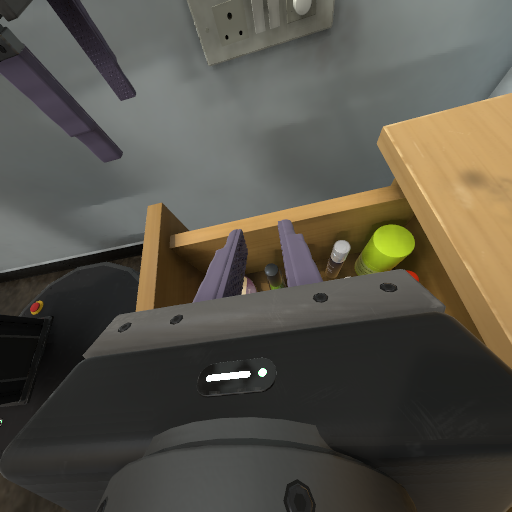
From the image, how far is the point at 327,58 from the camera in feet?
1.35

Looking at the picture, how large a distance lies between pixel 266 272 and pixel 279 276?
22 millimetres

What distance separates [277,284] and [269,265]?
39 millimetres

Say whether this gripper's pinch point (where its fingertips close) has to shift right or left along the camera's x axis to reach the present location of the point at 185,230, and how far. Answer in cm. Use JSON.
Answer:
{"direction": "left", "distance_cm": 9.9}

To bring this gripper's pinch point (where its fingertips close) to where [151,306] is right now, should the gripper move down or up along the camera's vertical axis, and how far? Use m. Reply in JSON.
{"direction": "down", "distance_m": 0.061}

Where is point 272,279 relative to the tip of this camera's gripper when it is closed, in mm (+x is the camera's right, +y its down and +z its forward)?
(14, 45, 62)

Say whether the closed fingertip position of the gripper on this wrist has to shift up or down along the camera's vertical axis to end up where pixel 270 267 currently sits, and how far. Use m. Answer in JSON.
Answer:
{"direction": "down", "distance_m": 0.030}

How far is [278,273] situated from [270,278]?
0.01m

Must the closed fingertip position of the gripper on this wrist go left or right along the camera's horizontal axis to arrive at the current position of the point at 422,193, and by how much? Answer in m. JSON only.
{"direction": "right", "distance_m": 0.116}

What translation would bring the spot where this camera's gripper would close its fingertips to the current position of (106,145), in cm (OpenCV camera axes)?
(-16.5, -10.1, 3.7)

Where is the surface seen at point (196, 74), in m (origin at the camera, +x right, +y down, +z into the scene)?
(-0.118, -0.359, 0.412)

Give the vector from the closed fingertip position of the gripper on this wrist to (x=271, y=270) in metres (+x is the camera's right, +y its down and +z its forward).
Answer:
(0.012, 0.033, 0.054)

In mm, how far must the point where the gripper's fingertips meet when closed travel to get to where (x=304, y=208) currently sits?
61

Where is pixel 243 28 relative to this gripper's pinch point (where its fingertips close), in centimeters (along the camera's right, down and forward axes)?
(-2.7, -36.9, 16.8)

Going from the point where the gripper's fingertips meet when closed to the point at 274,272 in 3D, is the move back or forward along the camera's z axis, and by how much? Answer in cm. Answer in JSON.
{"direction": "forward", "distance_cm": 5.2}

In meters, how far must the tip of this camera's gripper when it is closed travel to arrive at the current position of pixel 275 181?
0.57

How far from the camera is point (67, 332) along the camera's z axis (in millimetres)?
658

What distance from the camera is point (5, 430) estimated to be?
1.886ft

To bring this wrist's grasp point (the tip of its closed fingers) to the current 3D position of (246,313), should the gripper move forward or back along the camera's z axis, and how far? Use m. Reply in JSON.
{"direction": "back", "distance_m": 0.116}

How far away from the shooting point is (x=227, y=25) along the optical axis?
34.7 cm
